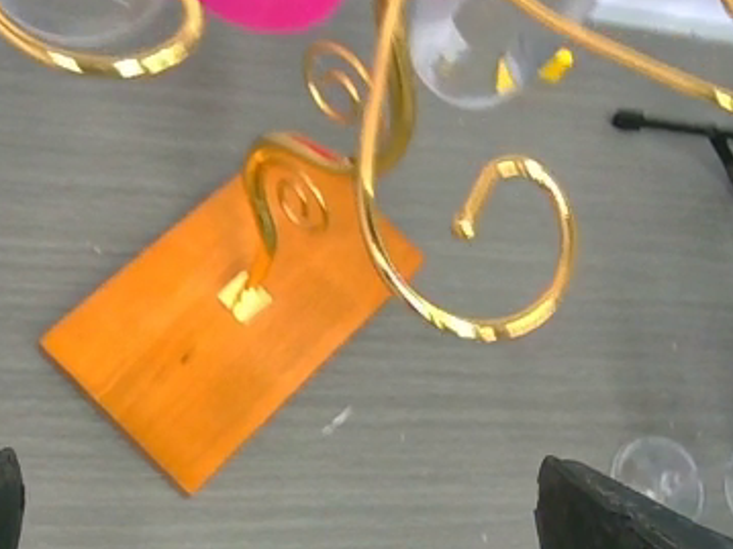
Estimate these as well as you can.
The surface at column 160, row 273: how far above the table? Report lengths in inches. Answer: 0.9 in
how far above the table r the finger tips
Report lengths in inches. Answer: 13.9 in
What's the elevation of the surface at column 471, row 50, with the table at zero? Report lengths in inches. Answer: 8.2 in
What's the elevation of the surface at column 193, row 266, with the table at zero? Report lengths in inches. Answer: 0.8 in
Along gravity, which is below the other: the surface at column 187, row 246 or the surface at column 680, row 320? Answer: the surface at column 680, row 320
